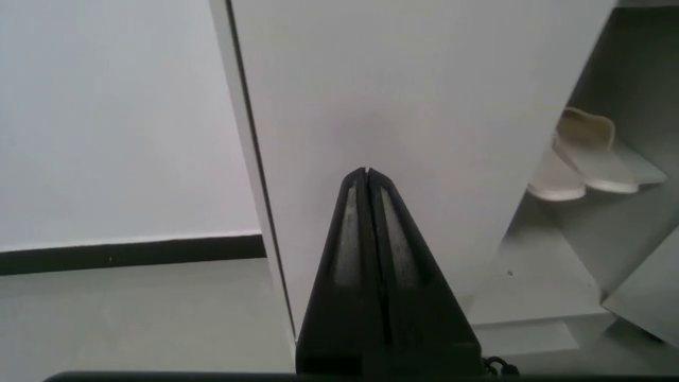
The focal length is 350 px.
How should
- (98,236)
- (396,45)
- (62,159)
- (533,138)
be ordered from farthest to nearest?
(98,236)
(62,159)
(533,138)
(396,45)

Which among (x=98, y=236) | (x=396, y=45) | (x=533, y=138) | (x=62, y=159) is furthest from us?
(x=98, y=236)

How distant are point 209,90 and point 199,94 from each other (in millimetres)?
16

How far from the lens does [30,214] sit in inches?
24.77

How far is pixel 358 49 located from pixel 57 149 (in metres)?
0.565

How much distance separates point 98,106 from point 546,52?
1.848ft

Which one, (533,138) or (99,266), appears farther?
(99,266)

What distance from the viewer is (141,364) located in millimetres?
592

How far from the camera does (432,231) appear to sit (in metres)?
0.335

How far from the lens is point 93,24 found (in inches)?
17.11

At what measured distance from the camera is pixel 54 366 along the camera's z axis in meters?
0.597

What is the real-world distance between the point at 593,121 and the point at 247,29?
466 mm

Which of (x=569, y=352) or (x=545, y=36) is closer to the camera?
(x=545, y=36)

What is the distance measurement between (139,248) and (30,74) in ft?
1.162

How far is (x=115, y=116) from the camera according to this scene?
51.6 cm

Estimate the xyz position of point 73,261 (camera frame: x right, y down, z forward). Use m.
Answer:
(-0.543, 0.136, 0.704)

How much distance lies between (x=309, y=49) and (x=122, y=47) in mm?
378

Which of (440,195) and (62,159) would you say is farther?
(62,159)

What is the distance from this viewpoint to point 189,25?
1.454 feet

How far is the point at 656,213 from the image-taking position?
44.2 cm

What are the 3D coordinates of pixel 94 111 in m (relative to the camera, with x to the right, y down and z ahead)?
(-0.361, -0.122, 0.510)

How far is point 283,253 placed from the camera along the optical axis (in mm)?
329

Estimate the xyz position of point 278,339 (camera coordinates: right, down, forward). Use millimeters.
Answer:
(-112, 261, 630)
